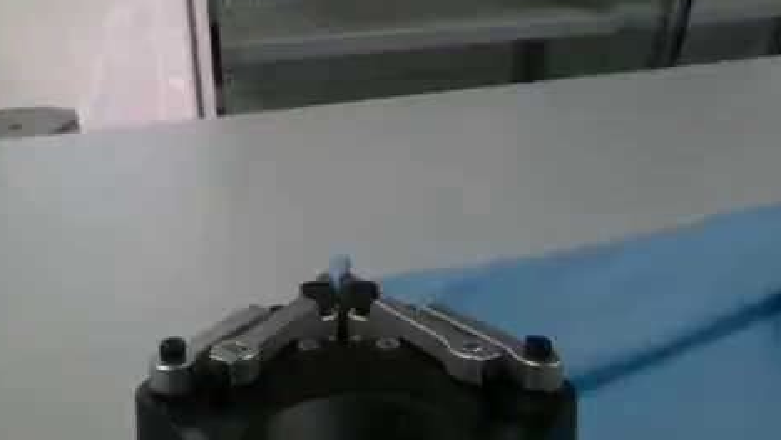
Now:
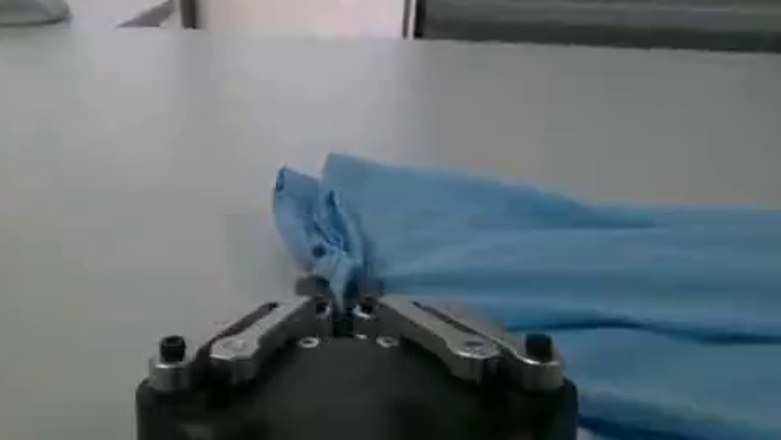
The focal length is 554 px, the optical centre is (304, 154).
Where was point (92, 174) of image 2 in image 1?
out of view
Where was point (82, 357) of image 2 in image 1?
out of view
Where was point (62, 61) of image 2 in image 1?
out of view
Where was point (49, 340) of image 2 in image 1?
out of view
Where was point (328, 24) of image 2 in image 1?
[110, 75]
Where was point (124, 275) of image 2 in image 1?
out of view
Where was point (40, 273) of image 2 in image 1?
out of view
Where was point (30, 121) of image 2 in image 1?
out of view
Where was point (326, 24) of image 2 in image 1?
[108, 75]
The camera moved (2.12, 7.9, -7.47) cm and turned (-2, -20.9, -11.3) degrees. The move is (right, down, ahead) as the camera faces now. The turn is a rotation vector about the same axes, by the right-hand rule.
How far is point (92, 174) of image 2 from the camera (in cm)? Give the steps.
Same point in image 1: out of view, so can't triangulate
Depth by eye ≈ 28.7 cm
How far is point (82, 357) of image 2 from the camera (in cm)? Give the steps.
Same point in image 1: out of view, so can't triangulate
Depth by eye ≈ 18.5 cm
